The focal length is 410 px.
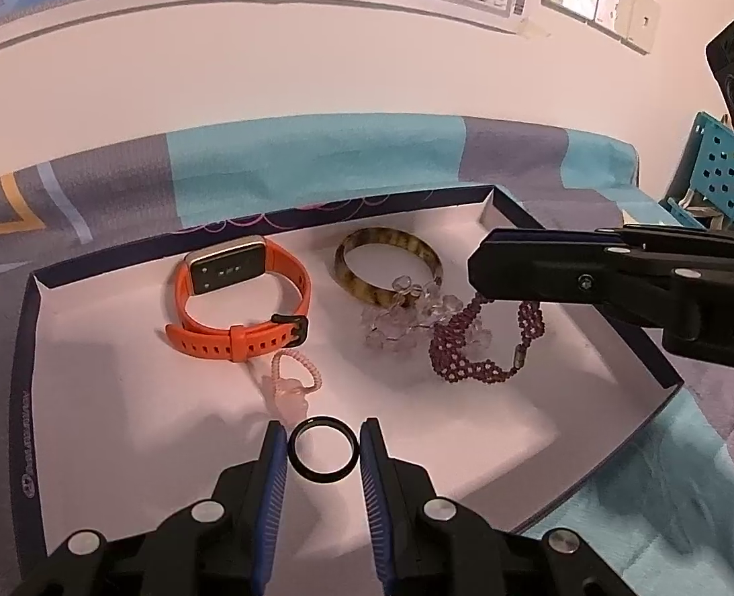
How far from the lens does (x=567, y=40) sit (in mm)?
343

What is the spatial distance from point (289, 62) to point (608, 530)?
33.6 cm

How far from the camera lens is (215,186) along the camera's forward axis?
0.881 feet

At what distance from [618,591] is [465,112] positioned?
1.262 ft

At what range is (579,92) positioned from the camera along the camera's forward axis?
40.3cm

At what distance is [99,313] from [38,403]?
0.204 ft

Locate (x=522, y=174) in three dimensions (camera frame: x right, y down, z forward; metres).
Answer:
(0.169, -0.133, 0.408)

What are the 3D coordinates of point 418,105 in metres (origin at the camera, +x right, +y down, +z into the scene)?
(0.047, -0.166, 0.329)

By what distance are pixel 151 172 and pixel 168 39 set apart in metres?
0.092

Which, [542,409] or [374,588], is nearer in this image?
[374,588]

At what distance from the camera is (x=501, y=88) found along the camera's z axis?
0.355 metres

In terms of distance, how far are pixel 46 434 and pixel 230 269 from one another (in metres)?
0.118

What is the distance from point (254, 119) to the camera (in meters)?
0.271

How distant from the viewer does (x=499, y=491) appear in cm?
15.1

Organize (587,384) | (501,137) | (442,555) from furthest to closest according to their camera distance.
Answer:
(501,137), (587,384), (442,555)

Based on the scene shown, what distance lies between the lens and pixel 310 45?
0.834 ft

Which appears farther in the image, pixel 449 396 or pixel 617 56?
pixel 617 56

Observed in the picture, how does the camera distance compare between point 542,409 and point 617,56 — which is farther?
point 617,56

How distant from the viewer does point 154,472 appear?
0.130 meters

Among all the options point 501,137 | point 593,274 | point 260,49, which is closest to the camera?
point 593,274

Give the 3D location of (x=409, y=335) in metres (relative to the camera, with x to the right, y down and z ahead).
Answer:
(0.021, 0.018, 0.200)

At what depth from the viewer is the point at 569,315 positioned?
23.9cm

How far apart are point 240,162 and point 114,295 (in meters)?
0.132
